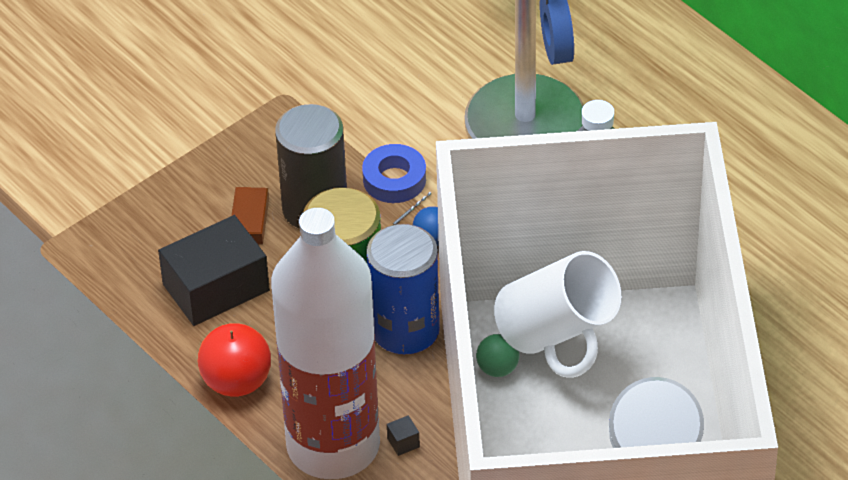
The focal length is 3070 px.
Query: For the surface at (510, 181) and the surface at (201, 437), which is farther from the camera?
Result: The surface at (201, 437).
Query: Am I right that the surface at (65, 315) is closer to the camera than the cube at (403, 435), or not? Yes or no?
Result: No.
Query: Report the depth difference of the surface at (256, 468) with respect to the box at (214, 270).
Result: 1.01 m.
